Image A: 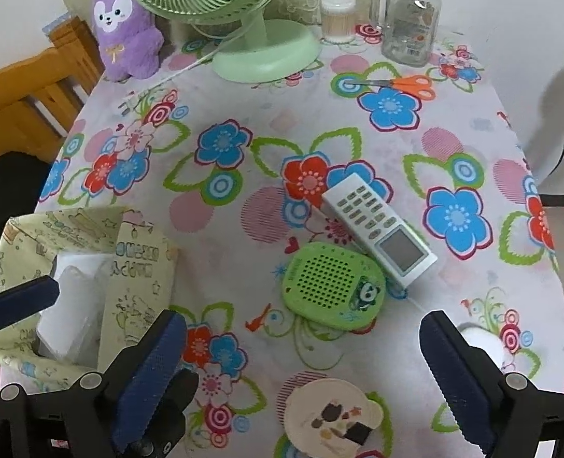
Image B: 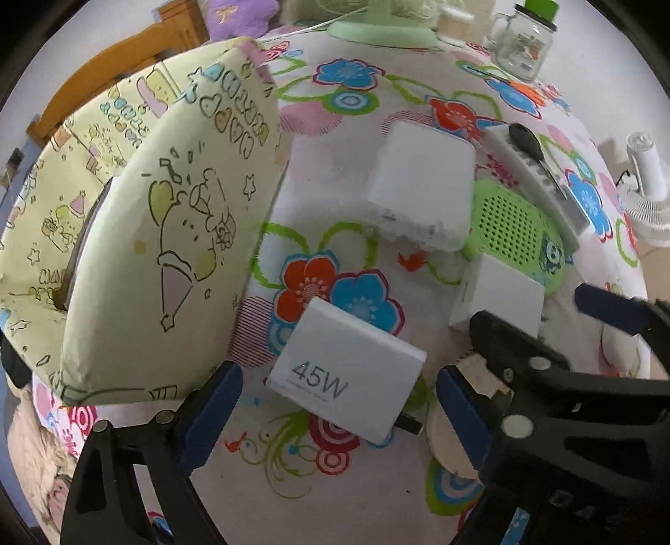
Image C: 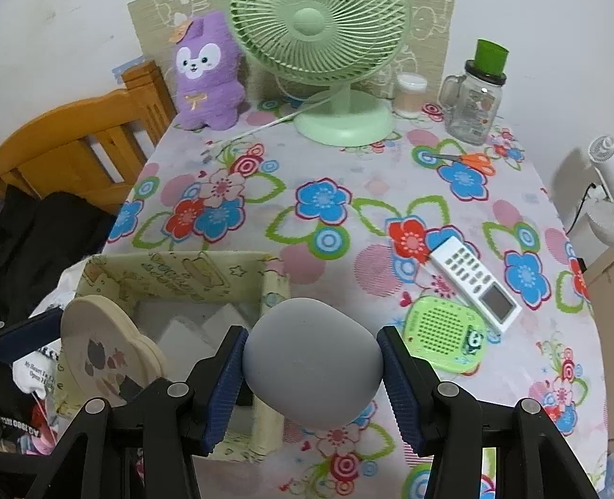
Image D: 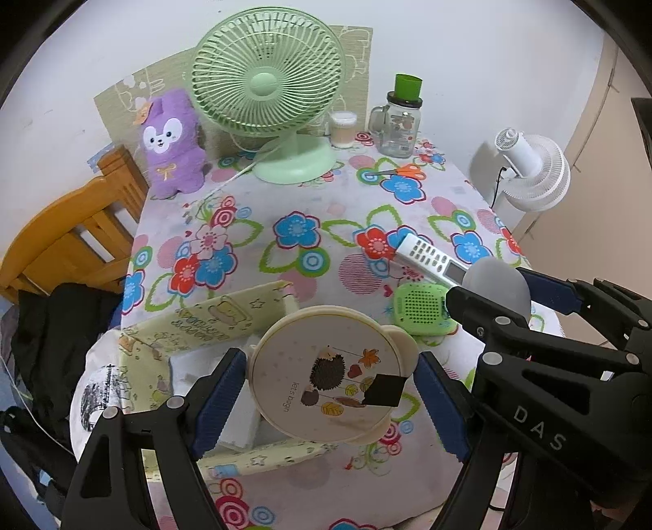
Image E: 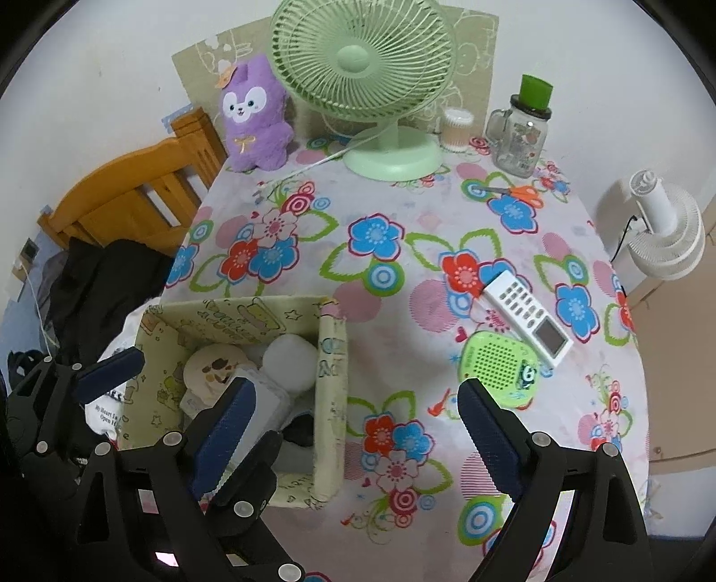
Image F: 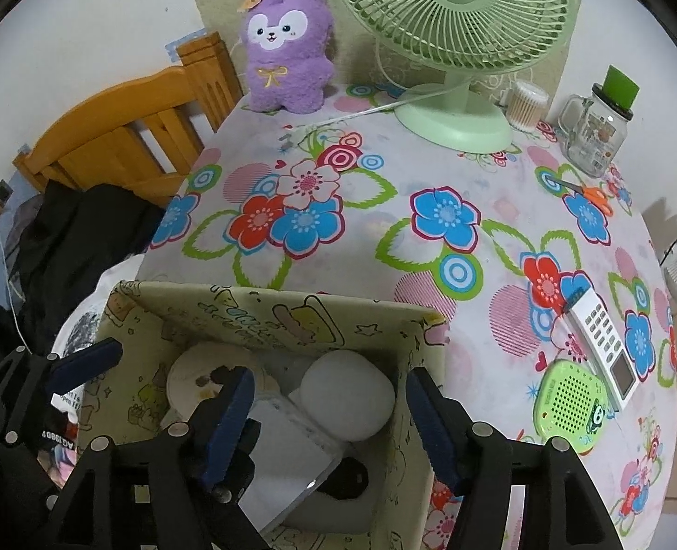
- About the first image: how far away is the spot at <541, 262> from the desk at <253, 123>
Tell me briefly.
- Roughly 38.3 centimetres in a straight line.
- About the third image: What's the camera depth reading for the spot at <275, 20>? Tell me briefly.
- About 24.7 centimetres from the camera.
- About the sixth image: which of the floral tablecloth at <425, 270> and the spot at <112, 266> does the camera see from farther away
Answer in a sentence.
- I think the spot at <112, 266>.
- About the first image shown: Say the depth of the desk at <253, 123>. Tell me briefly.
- Depth: 39.2 centimetres.
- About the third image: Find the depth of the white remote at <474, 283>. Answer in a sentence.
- I'd say 27.7 centimetres.
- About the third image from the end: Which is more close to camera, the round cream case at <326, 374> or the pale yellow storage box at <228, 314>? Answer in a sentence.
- The round cream case sits closer.
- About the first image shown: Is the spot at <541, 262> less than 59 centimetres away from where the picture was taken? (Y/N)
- Y
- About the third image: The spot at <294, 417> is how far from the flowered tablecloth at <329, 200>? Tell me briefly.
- Somewhere around 30.6 centimetres.
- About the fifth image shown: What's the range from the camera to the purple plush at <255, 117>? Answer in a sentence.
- It's about 36.0 centimetres away.
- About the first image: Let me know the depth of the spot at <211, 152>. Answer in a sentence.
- It's about 38.2 centimetres away.
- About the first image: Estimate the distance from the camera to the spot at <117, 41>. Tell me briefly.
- Maybe 41.7 centimetres.
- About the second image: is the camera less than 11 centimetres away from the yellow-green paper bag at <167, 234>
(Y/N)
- Y
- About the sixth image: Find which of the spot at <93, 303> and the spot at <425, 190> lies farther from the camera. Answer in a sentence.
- I think the spot at <93, 303>.
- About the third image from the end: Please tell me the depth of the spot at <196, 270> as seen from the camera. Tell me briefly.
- About 34.5 centimetres.
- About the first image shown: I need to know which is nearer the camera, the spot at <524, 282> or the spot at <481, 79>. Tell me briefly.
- The spot at <524, 282>.
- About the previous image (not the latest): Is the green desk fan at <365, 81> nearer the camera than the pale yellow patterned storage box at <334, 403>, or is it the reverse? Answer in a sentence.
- The pale yellow patterned storage box is closer to the camera.
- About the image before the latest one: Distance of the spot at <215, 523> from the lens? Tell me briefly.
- Maybe 6.1 centimetres.
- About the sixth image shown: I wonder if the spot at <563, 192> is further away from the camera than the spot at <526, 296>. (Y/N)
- Y
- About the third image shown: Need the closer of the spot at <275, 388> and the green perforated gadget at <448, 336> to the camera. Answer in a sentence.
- The spot at <275, 388> is closer.
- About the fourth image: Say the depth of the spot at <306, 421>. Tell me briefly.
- Maybe 11.1 centimetres.
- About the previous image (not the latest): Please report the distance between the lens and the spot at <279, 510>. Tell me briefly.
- Looks like 21.3 centimetres.
